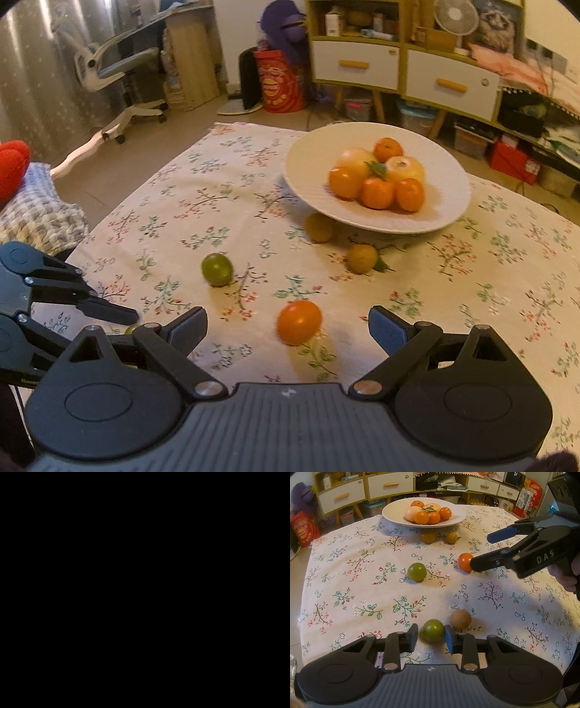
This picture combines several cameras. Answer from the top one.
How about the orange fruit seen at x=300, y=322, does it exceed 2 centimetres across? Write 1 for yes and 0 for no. 1
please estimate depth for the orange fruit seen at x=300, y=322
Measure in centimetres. 19 centimetres.
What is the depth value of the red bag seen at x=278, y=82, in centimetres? 114 centimetres.
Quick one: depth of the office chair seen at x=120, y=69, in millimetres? 1101 millimetres.
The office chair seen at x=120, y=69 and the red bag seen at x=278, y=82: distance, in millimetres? 981 millimetres.
